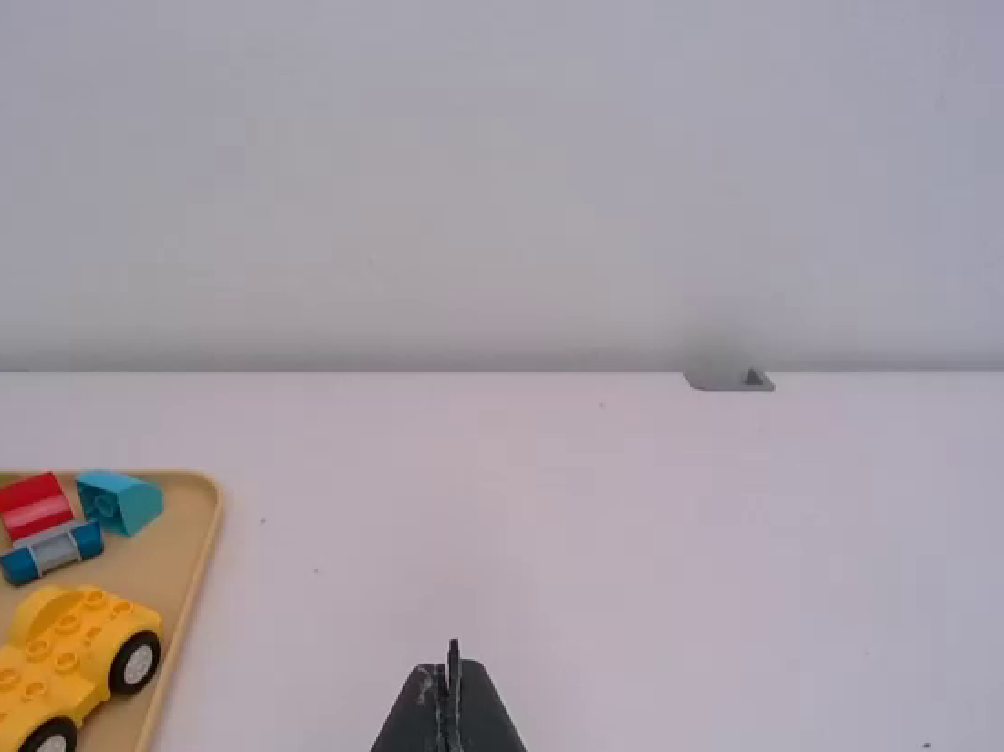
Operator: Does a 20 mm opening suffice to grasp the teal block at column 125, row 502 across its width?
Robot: No
